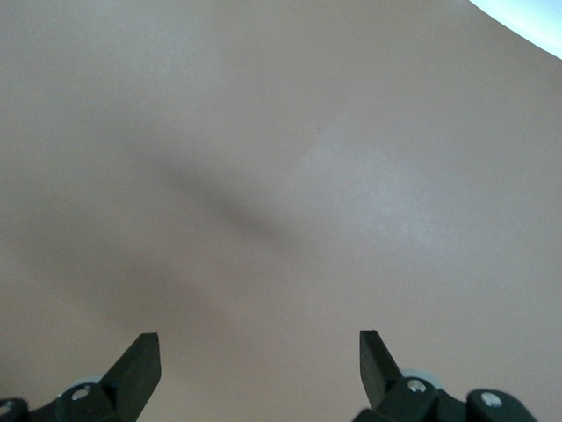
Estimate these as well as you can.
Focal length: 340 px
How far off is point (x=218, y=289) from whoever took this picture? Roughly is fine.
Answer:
Roughly 59 centimeters.
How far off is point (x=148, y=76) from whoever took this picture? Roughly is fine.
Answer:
Roughly 59 centimeters.
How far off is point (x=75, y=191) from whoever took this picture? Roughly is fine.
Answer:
Roughly 61 centimeters.
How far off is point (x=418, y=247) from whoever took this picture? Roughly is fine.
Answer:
Roughly 55 centimeters.
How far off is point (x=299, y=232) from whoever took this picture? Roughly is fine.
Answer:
Roughly 57 centimeters.
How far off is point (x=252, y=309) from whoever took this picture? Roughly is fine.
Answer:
Roughly 58 centimeters.
